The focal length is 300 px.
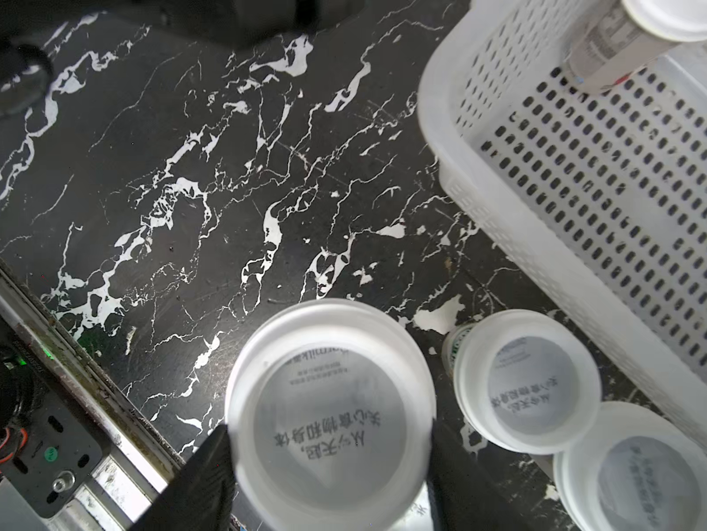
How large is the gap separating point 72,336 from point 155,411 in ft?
0.299

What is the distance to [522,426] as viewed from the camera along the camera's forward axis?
0.169 metres

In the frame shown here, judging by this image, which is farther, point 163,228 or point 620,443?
point 163,228

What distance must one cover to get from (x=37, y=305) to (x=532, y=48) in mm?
430

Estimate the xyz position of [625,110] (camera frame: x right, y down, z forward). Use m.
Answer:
(0.219, -0.117, 0.262)

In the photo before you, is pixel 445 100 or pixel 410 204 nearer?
pixel 445 100

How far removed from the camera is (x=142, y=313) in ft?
0.758

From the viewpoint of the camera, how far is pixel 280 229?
242mm

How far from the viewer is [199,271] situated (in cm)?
23.6

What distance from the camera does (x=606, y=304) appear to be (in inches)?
5.57

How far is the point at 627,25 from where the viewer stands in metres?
0.196

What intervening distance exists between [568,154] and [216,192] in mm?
288

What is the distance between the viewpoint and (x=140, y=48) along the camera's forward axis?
24.7 cm

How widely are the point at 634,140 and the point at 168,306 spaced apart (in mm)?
398

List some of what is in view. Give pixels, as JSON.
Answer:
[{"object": "yogurt cup", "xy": [331, 414]}]

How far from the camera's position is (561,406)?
170 millimetres

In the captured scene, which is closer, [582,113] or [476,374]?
[476,374]

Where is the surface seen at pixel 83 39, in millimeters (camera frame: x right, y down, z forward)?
(-239, -186, 245)
